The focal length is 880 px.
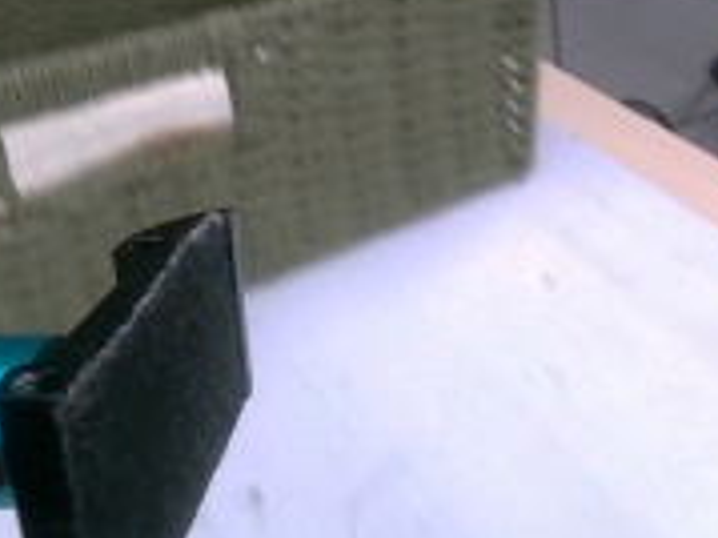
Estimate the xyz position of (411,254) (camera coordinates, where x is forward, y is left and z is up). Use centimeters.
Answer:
(40.0, -2.5, 0.7)

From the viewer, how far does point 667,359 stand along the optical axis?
34.0 centimetres

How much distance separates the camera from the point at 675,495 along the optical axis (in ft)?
0.955

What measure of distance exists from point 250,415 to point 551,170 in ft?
0.685

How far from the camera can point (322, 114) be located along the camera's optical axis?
0.358 metres

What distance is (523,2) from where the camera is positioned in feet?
1.253

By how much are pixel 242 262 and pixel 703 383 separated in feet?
0.639

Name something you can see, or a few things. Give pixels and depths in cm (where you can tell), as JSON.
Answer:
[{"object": "basket", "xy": [118, 6], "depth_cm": 55.2}, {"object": "cloth", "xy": [118, 126]}]

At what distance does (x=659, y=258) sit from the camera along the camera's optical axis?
0.387m

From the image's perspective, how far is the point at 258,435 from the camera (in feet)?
1.068

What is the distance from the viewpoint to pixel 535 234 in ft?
1.334

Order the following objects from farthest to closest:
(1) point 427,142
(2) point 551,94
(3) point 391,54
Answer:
(2) point 551,94 > (1) point 427,142 > (3) point 391,54

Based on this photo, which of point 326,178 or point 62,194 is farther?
point 326,178

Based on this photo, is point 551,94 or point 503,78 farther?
point 551,94

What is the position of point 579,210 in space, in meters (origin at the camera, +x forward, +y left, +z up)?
(0.419, -0.109, 0.029)

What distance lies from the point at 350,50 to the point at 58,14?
265 millimetres

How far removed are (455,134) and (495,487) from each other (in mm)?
170

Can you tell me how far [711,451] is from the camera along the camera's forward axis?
11.97 inches
